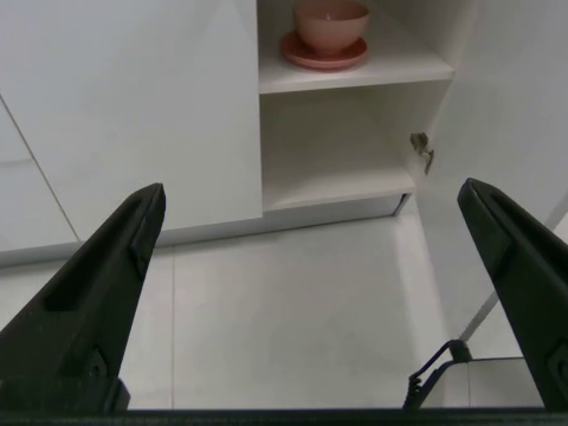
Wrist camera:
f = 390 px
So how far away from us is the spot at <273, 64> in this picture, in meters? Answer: The spot at <273, 64> is at a depth of 0.718 meters.
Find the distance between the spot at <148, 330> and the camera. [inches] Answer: The estimated depth of the spot at <148, 330> from the camera is 30.5 inches.
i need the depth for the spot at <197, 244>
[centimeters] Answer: In this image, the depth of the spot at <197, 244> is roughly 92.5 centimeters.
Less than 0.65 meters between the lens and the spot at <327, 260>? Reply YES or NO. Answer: NO.
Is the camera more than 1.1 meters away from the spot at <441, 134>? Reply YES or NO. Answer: NO.
